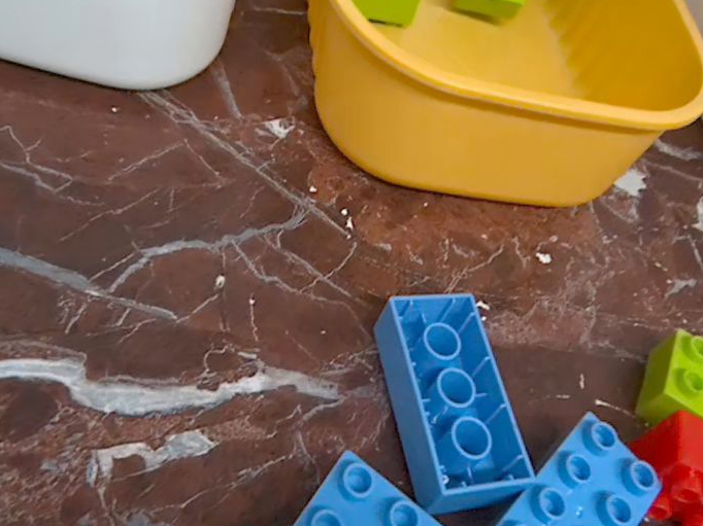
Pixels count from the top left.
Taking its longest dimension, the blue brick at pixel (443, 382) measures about 7 cm.
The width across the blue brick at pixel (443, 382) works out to 4 cm.
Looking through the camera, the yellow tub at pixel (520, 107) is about 25 cm away.
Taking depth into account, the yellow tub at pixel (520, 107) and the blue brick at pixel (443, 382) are 10 cm apart.
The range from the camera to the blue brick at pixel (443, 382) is 23 cm.
